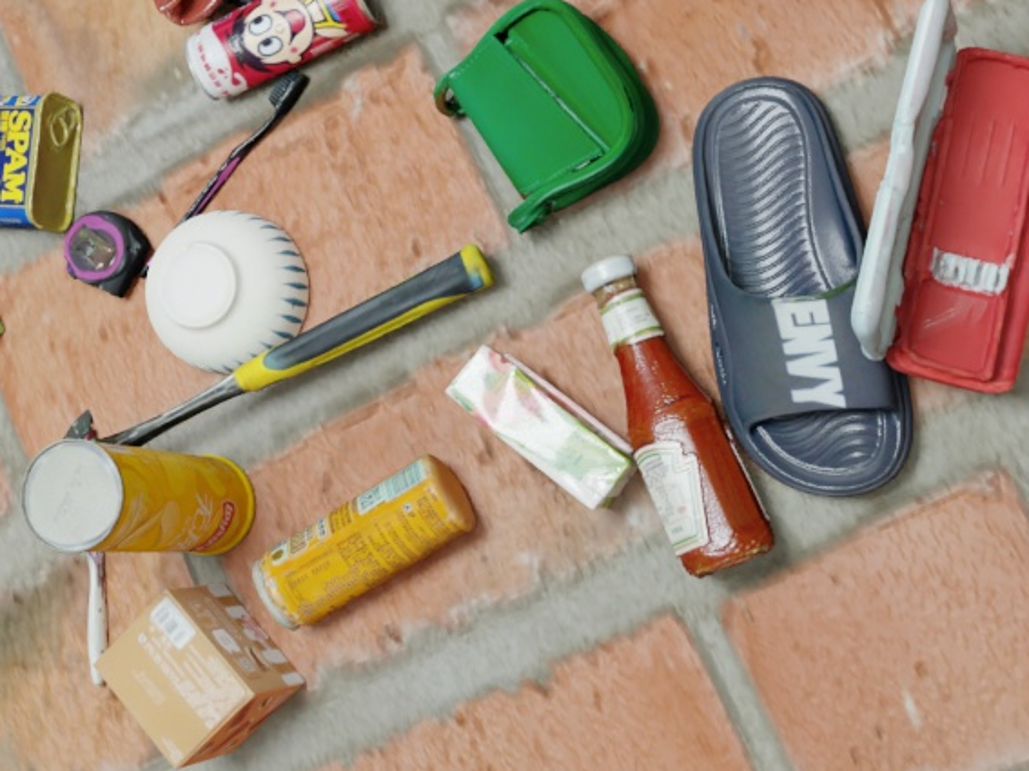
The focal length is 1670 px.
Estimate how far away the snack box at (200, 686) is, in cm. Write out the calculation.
Edge pixels: (146, 611), (249, 735)
Real span across the view: about 11.0 cm
Apparent span = sqrt((249 - 146)^2 + (735 - 611)^2) = 161 px
Depth = focal length * real span / apparent span = 1670 * 11.0 / 161 = 114.1 cm
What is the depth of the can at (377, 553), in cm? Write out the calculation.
Edge pixels: (263, 605), (462, 484)
Real span across the view: about 15.5 cm
Apparent span = sqrt((462 - 263)^2 + (605 - 484)^2) = 233 px
Depth = focal length * real span / apparent span = 1670 * 15.5 / 233 = 111.1 cm
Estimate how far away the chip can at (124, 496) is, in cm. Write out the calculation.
Edge pixels: (22, 495), (255, 498)
Real span across the view: about 15.2 cm
Apparent span = sqrt((255 - 22)^2 + (498 - 495)^2) = 233 px
Depth = focal length * real span / apparent span = 1670 * 15.2 / 233 = 108.9 cm
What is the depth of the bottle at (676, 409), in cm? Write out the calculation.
Edge pixels: (603, 259), (731, 568)
Real span across the view: about 20.8 cm
Apparent span = sqrt((731 - 603)^2 + (568 - 259)^2) = 334 px
Depth = focal length * real span / apparent span = 1670 * 20.8 / 334 = 104.0 cm
